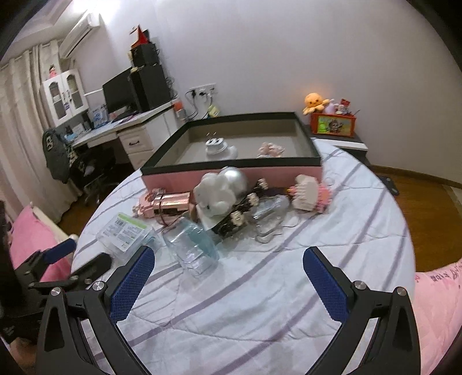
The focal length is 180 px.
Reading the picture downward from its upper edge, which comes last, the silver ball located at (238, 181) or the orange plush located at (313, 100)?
The silver ball

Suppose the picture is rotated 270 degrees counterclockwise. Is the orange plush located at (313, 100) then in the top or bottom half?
Bottom

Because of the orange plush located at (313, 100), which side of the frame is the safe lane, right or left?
Left

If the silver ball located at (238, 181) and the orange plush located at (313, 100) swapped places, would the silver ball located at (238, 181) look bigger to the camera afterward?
No

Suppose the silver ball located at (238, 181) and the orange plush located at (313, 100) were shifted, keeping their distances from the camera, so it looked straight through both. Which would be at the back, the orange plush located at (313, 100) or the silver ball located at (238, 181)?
The orange plush

